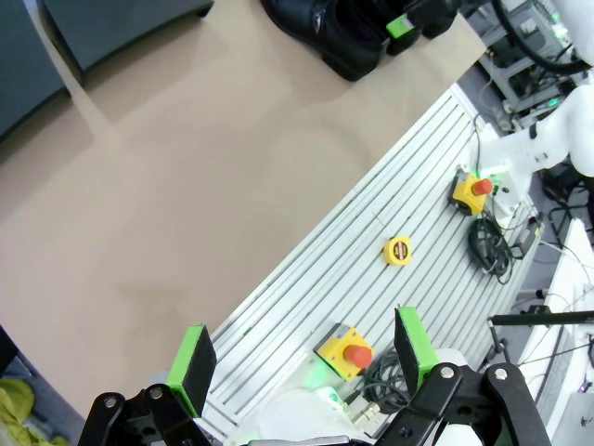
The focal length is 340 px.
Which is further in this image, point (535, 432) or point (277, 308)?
point (277, 308)

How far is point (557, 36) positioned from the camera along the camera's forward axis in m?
1.517

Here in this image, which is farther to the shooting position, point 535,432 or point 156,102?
point 156,102

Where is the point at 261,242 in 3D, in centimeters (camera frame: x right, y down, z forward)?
(-5.1, 2.0, 44.7)

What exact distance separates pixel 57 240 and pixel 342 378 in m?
0.504

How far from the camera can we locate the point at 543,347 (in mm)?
718

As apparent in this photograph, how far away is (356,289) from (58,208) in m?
0.534

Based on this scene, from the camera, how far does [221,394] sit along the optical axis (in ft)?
1.724

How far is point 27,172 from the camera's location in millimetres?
338

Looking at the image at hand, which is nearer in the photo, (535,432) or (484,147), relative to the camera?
(535,432)

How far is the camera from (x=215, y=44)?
0.461 metres

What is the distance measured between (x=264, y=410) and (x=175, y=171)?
16.59 inches

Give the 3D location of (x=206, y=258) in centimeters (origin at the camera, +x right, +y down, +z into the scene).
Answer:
(-11.8, 3.9, 41.8)

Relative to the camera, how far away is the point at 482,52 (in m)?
0.742

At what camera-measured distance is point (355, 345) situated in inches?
21.74

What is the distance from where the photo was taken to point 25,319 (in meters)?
0.315

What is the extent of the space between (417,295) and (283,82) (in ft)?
1.691

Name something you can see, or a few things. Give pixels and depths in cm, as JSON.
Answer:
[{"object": "ribbed aluminium rail", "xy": [371, 269], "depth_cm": 66.7}]
